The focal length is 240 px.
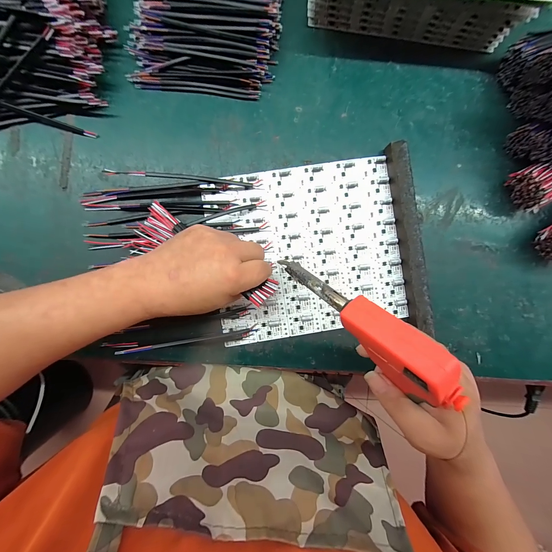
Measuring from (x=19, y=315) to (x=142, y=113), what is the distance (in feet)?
0.839

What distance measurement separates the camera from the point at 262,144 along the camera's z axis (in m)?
0.299

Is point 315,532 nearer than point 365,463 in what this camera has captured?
Yes

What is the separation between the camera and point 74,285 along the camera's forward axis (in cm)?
19.6

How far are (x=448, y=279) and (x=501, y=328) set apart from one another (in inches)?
3.73

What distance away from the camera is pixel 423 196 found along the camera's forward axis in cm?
31.0

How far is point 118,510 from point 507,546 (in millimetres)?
346

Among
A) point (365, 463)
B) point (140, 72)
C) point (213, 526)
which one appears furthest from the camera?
point (140, 72)

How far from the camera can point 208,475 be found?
0.601ft

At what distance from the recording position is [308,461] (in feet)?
0.705

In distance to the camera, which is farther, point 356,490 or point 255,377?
point 255,377

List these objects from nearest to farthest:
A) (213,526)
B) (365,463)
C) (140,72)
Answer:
(213,526) → (365,463) → (140,72)

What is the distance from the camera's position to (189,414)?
0.222 meters

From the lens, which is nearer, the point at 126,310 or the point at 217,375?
the point at 126,310

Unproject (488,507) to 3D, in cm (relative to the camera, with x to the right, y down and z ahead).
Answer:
(19.7, 21.5, 22.4)

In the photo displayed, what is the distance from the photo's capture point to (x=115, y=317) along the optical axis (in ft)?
0.650

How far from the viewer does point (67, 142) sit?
28.8 cm

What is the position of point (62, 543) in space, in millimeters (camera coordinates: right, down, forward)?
(-117, 147, 133)

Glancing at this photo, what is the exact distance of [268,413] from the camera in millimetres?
256

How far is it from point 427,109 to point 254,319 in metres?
0.346

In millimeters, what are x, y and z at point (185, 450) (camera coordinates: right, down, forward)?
(-72, 140, 193)

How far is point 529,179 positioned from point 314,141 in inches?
10.21

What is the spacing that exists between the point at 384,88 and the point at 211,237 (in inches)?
11.68
